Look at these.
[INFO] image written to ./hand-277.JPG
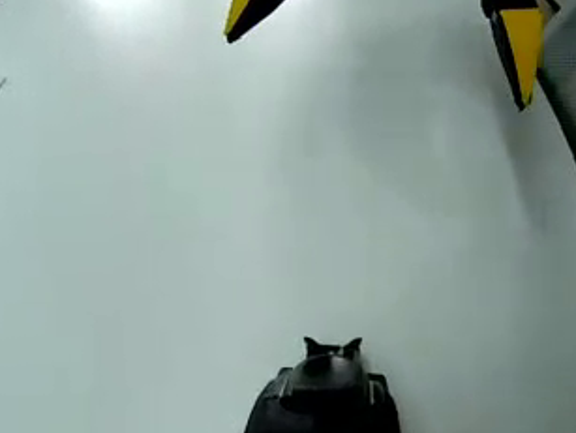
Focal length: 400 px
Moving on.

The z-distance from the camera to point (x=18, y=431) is 166mm.
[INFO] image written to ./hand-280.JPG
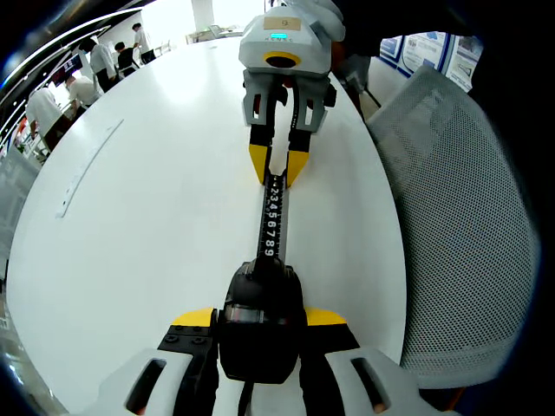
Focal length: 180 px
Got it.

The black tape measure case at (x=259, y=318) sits 76mm from the camera.
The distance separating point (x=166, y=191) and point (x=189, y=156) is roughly 64mm.
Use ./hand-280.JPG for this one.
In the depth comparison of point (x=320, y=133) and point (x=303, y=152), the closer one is point (x=303, y=152).
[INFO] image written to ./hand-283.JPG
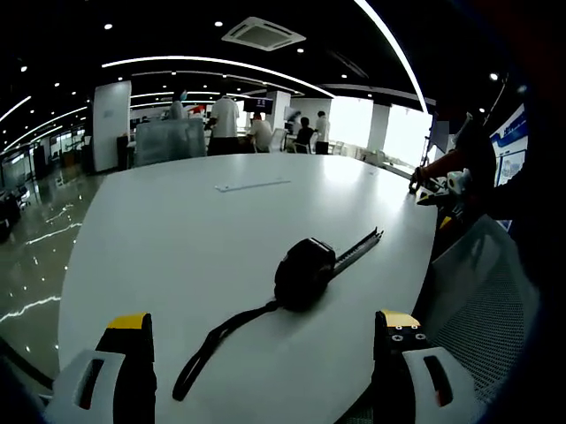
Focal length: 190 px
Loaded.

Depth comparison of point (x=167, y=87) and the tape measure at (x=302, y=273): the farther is point (x=167, y=87).
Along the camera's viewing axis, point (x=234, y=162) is 828mm out.
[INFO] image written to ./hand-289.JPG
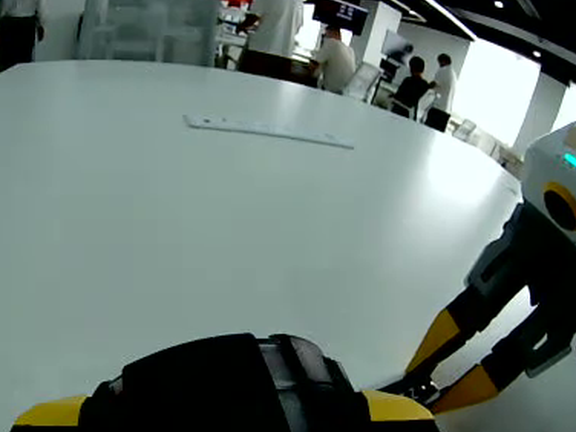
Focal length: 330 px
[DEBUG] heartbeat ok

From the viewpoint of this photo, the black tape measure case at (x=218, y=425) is 58mm away.
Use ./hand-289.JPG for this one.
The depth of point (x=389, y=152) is 566mm.
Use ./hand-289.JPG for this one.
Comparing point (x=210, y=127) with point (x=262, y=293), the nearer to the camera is point (x=262, y=293).
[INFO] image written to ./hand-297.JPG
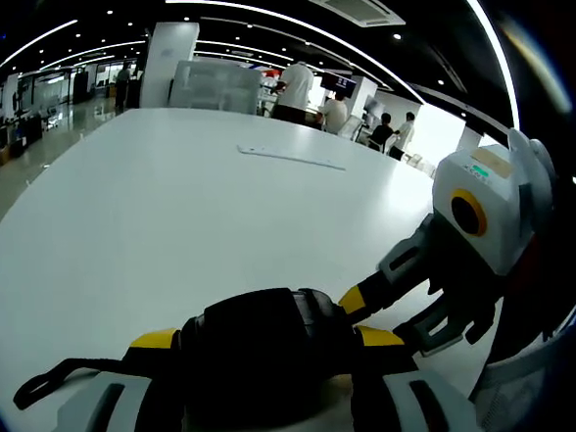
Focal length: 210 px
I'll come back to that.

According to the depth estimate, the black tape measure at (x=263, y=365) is 54mm from the camera.
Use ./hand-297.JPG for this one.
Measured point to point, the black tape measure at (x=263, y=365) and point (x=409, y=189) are 698mm apart.
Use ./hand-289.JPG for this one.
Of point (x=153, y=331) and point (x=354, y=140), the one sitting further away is point (x=354, y=140).
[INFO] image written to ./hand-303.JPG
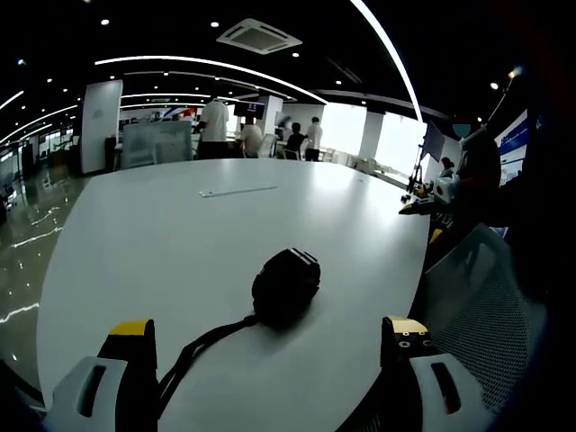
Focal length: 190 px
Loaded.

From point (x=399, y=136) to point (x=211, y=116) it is 5080mm.
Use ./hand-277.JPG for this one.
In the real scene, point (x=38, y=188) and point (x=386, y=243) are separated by 257mm, point to point.
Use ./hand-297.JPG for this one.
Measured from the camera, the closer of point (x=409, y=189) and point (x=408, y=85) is point (x=409, y=189).
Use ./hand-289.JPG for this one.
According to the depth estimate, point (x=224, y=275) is 203mm from the camera.
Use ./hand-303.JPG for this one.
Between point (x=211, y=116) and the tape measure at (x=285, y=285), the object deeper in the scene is point (x=211, y=116).
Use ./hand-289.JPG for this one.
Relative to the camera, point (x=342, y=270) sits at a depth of 244mm.
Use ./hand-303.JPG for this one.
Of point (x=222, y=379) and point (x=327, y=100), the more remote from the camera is point (x=327, y=100).
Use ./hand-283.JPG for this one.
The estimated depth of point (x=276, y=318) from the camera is 211mm.
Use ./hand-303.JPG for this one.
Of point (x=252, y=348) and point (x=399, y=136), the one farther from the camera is point (x=399, y=136).
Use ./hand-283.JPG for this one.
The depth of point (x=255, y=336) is 186mm.
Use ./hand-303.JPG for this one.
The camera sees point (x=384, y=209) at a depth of 692mm.
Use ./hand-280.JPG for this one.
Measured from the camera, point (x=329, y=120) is 279mm away.
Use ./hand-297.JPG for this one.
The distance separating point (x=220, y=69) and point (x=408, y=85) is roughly 5597mm.
